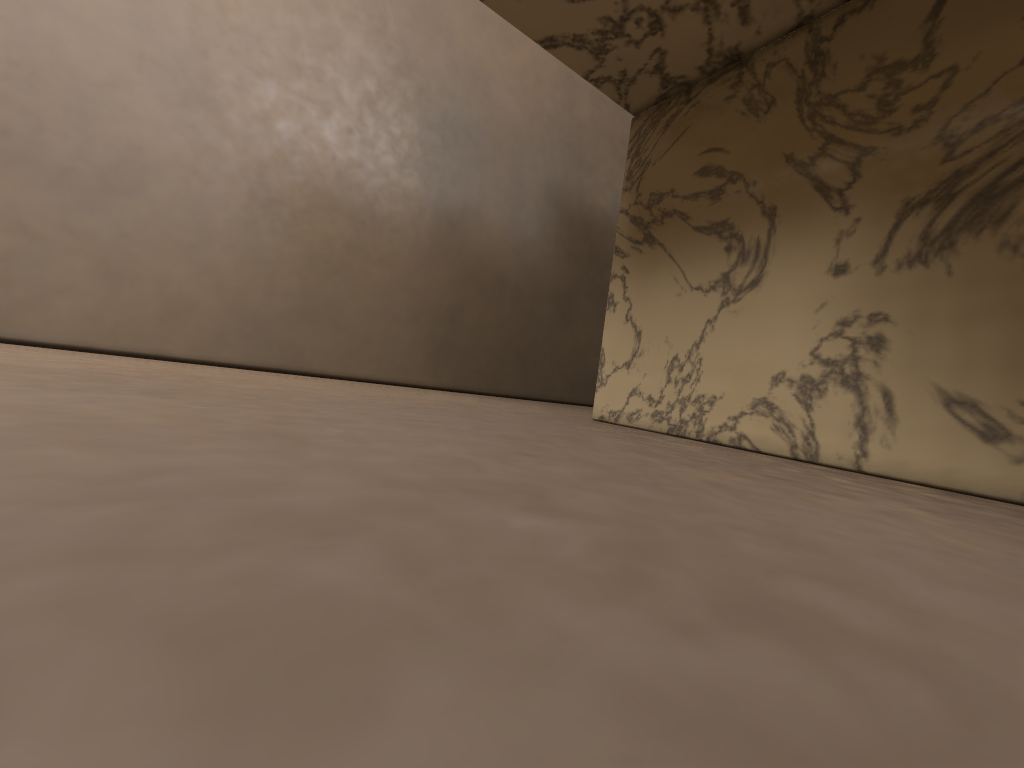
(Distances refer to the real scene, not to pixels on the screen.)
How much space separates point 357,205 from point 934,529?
5.687ft

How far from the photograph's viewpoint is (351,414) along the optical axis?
585 millimetres

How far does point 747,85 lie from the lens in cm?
91.3

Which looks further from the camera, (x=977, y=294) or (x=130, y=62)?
(x=130, y=62)

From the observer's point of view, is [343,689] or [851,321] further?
[851,321]

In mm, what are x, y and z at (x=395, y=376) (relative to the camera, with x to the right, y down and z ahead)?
(-473, -30, 1718)

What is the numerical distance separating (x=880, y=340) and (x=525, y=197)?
165.6 cm

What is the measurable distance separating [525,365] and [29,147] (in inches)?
68.45

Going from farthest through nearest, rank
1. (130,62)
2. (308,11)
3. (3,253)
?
(308,11) → (130,62) → (3,253)

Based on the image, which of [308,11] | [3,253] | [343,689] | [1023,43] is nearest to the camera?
[343,689]

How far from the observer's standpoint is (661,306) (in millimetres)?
1029

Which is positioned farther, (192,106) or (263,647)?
(192,106)

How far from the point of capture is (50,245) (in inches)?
44.78

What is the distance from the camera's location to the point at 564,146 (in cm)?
213.5

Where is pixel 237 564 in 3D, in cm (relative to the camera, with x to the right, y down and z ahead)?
(-9.1, 6.0, 13.9)

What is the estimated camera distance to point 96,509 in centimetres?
16.7

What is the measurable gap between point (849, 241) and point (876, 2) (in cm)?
42.3

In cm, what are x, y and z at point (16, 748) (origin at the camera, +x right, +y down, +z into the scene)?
(-8.2, 6.1, 7.0)

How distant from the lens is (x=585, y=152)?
2219 mm

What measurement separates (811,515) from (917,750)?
0.27 m

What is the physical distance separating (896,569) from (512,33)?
239.1 cm

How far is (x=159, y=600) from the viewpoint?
115 millimetres

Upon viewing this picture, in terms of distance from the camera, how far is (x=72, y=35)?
1131 mm
